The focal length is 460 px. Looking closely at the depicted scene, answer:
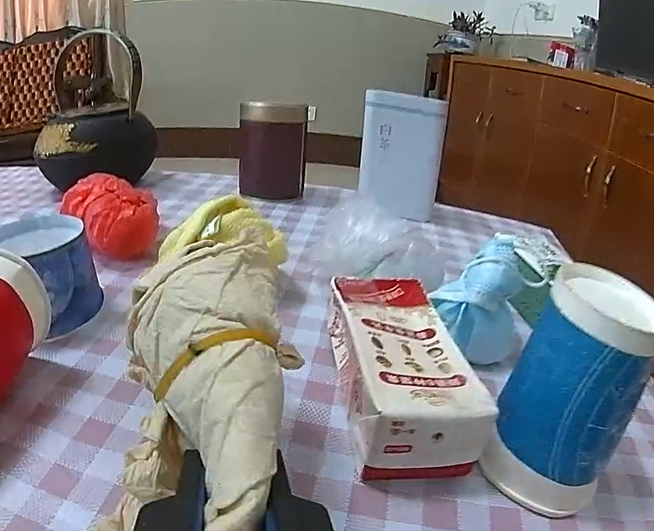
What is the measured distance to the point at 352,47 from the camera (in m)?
2.414

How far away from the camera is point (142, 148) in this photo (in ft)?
1.521

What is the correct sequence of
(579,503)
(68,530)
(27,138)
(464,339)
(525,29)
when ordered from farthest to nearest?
(525,29) → (27,138) → (464,339) → (579,503) → (68,530)

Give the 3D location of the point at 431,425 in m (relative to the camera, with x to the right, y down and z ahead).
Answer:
(0.039, 0.055, 0.153)

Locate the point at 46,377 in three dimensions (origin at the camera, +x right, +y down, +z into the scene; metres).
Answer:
(-0.136, 0.052, 0.188)

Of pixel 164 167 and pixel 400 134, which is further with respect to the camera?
pixel 164 167

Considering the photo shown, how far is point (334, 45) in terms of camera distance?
239.9 cm

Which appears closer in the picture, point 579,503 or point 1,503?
point 1,503

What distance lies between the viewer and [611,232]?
1.085m

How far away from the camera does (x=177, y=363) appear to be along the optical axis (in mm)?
113

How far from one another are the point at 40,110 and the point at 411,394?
2600 millimetres

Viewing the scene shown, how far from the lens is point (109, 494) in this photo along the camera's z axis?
13.7cm

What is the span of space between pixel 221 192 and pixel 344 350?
1.077 ft

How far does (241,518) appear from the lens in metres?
0.085

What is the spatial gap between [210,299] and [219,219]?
5.80 inches

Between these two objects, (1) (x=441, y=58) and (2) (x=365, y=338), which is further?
(1) (x=441, y=58)

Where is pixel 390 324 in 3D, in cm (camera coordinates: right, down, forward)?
(2.9, 2.6, 20.8)

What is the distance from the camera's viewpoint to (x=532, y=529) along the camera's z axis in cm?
14.7

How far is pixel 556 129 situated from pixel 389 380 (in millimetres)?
1456

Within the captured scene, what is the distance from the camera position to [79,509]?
0.416 feet

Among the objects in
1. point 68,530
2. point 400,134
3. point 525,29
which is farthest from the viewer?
point 525,29

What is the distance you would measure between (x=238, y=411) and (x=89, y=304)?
0.183 m

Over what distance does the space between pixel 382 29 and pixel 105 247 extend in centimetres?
253.6
